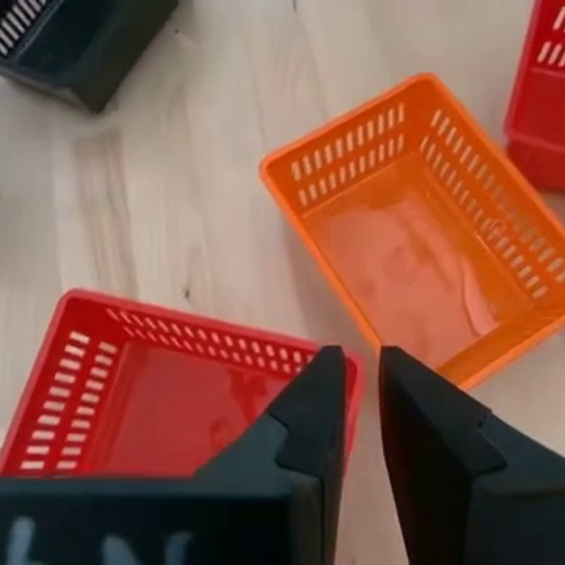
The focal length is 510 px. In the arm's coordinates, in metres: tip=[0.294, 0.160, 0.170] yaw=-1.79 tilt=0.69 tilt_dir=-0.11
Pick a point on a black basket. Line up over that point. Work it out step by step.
Black basket: pixel (61, 44)
Spot straight below the gripper: (364, 417)
Error right in the picture ≈ -0.213 m
Error up in the picture ≈ 0.262 m
Picture right, in the arm's axes = (cos(yaw), sin(yaw)) = (cos(-1.79), sin(-1.79)) = (-0.217, -0.976)
Picture up, in the arm's axes = (-sin(yaw), cos(yaw)) = (0.976, -0.217)
Move = error right × picture right + error up × picture up = -0.213 × (-0.217, -0.976) + 0.262 × (0.976, -0.217) = (0.302, 0.151) m
Target = tip + move = (0.294, 0.160) + (0.302, 0.151) = (0.596, 0.311) m
Length of the move = √(0.302² + 0.151²) = 0.338 m
Lined up before moving (within 0.02 m)? 0.338 ≥ 0.02, so no
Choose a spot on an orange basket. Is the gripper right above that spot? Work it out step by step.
Orange basket: pixel (460, 272)
Spot straight below the gripper: (364, 417)
Error right in the picture ≈ 0.059 m
Error up in the picture ≈ 0.083 m
Picture right, in the arm's axes = (cos(yaw), sin(yaw)) = (cos(-1.79), sin(-1.79)) = (-0.217, -0.976)
Picture up, in the arm's axes = (-sin(yaw), cos(yaw)) = (0.976, -0.217)
Move = error right × picture right + error up × picture up = 0.059 × (-0.217, -0.976) + 0.083 × (0.976, -0.217) = (0.068, -0.076) m
Target = tip + move = (0.294, 0.160) + (0.068, -0.076) = (0.362, 0.084) m
Length of the move = √(0.068² + (-0.076)²) = 0.102 m
Lined up (within 0.02 m)? 0.102 ≥ 0.02, so no
